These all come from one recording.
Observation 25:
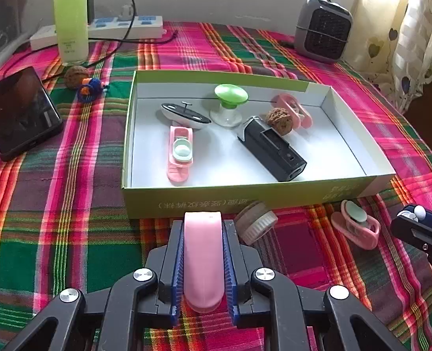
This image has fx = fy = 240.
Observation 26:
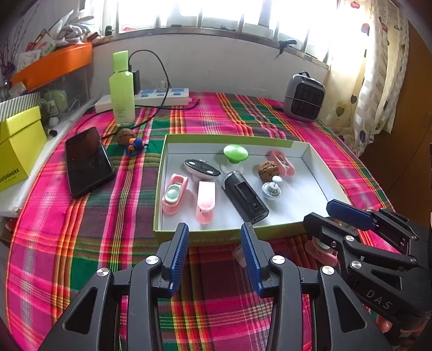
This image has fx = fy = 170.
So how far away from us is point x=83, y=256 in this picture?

12.3 centimeters.

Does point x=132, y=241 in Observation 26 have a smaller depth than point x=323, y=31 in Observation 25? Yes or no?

Yes.

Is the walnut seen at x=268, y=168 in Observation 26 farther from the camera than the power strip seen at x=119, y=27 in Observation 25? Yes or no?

No.

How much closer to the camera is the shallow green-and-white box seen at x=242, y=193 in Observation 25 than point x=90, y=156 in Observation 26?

5.8 centimeters.

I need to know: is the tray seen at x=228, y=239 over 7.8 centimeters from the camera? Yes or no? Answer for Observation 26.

Yes.

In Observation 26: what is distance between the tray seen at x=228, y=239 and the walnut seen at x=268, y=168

11.3 centimeters.

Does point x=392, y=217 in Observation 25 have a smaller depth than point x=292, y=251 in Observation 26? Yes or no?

No.

